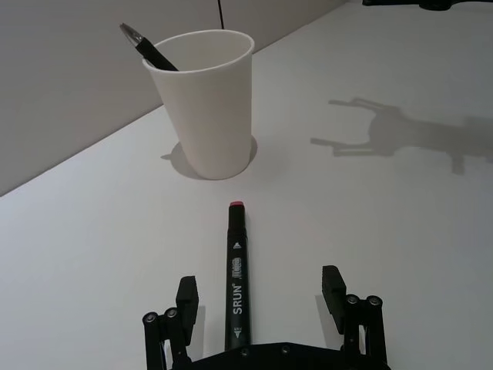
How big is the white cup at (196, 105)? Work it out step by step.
Real size ~ 12.3 cm
Edges: (195, 170), (199, 32)
Size in the image = sqrt((199 - 195)**2 + (170 - 32)**2) = 138 px
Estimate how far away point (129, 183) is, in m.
0.305
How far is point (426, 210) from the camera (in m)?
0.247
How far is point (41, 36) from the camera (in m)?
0.279
